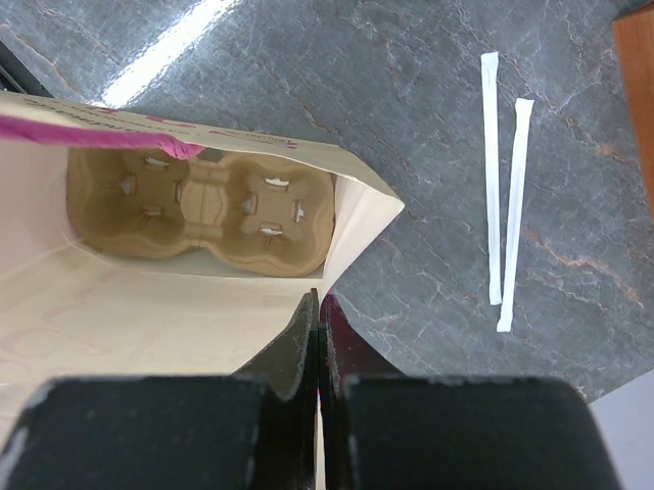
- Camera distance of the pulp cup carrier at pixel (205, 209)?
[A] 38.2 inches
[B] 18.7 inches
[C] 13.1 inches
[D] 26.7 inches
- C
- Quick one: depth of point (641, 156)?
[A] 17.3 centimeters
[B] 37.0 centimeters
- B
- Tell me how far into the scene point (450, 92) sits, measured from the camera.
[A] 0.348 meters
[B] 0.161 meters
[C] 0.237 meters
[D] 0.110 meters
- A
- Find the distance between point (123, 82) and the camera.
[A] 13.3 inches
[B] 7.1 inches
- A
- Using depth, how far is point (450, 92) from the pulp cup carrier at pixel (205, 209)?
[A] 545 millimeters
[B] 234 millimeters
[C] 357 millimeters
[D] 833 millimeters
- B
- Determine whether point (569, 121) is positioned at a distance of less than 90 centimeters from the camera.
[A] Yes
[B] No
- A
